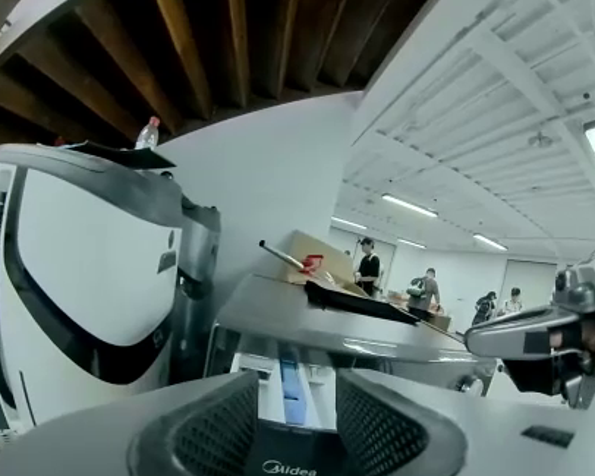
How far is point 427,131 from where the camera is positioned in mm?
2116

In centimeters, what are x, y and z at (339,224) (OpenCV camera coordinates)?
(92.2, -30.0, 485.5)

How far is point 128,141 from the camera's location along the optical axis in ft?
4.340

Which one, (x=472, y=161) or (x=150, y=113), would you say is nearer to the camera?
(x=150, y=113)

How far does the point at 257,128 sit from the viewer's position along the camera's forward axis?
5.356 feet

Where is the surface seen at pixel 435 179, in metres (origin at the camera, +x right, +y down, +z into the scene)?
(2.028, -0.903, 2.940)

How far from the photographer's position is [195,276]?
108.9 centimetres

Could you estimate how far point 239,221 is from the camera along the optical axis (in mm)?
1647

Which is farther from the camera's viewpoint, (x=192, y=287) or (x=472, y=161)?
(x=472, y=161)

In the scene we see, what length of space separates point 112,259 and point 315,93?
185.1 cm

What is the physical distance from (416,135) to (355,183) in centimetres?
186.2

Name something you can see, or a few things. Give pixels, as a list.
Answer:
- drawer (293, 394)

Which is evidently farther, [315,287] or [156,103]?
[156,103]

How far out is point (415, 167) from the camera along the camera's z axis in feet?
9.385

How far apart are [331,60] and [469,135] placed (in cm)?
161.7

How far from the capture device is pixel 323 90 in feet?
5.461

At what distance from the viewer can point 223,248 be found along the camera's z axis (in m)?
1.629

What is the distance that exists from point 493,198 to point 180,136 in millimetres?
4069
